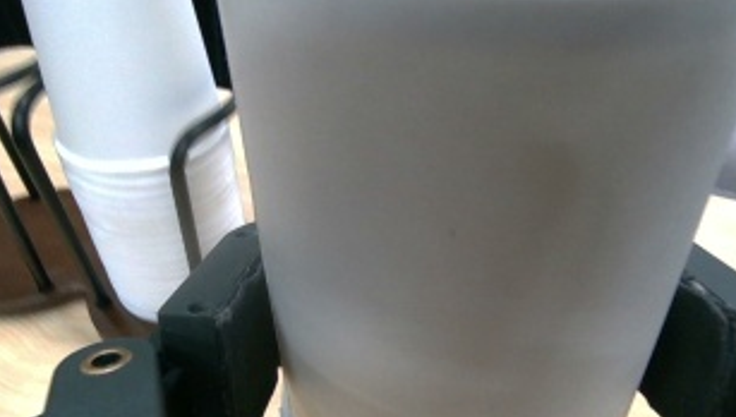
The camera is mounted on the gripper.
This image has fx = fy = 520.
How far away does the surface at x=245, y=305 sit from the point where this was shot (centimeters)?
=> 7.6
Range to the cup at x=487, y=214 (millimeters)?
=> 46
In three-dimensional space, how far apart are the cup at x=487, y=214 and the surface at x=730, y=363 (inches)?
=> 1.9
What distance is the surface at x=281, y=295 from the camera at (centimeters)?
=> 7.0
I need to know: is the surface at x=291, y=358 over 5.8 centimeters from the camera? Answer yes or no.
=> yes
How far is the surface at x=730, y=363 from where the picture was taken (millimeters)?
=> 66
